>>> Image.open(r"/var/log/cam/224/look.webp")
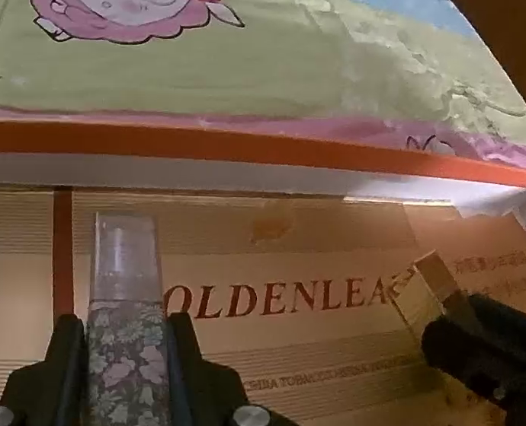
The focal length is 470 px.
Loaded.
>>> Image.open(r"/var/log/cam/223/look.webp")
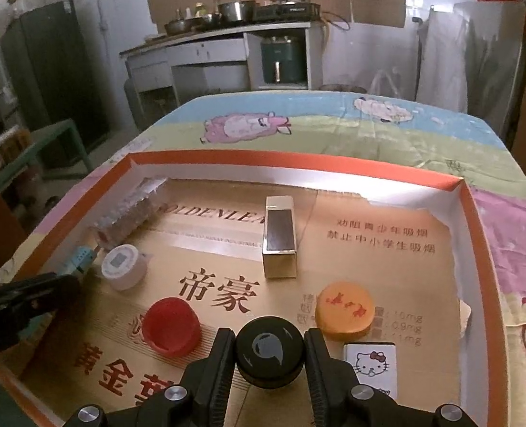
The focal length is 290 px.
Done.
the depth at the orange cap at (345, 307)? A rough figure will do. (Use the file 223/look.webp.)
~13 cm.

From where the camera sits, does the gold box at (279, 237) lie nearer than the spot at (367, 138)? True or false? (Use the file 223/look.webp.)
True.

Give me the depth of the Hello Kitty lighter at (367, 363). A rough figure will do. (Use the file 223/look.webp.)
~11 cm.

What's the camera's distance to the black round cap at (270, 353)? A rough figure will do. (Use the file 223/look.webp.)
~11 cm.

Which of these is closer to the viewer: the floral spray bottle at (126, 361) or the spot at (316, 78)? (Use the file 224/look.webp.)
The floral spray bottle at (126, 361).

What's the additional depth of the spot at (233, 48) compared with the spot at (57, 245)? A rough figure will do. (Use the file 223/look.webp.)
~122 cm.

